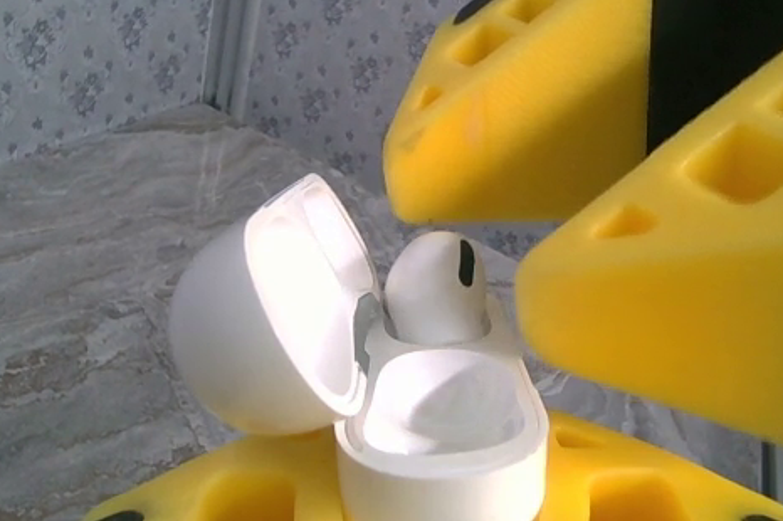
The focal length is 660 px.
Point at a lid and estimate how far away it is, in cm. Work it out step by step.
Pixel: (274, 303)
Opposite edges: (223, 234), (350, 416)
Size in pixels = √((350 − 223)² + (416 − 234)²) = 222 px
Physical size ≈ 2.1 cm
Depth = focal length × physical size ÷ size in pixels = 660 × 2.1 ÷ 222 = 6.2 cm
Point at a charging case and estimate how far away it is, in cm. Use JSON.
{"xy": [284, 348], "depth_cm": 5.6}
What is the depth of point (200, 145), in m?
0.734
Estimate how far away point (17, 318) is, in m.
0.458
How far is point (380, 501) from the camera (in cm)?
5.9
